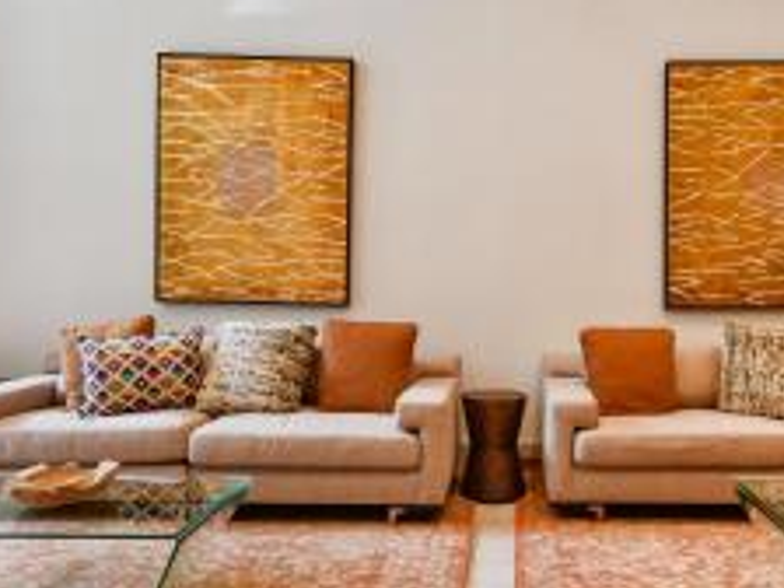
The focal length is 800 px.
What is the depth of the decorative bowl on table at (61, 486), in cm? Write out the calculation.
Edges: (3, 487), (110, 483)
Real size: about 34.9 cm
Size in the image = sqrt((110 - 3)^2 + (487 - 483)^2) = 107 px
Distance from the camera = focal length * real size / size in the image = 800 * 34.9 / 107 = 260.9 cm
